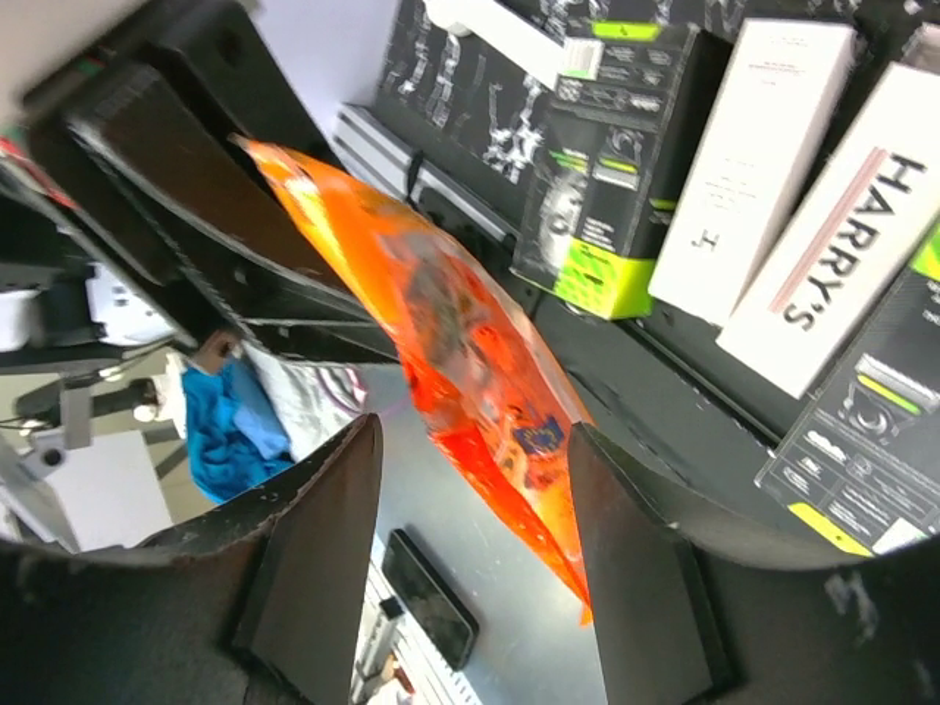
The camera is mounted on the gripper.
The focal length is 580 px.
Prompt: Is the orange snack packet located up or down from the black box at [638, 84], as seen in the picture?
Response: down

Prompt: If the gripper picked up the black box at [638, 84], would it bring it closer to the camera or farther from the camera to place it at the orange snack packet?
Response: closer

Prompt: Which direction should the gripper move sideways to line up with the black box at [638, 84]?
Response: right

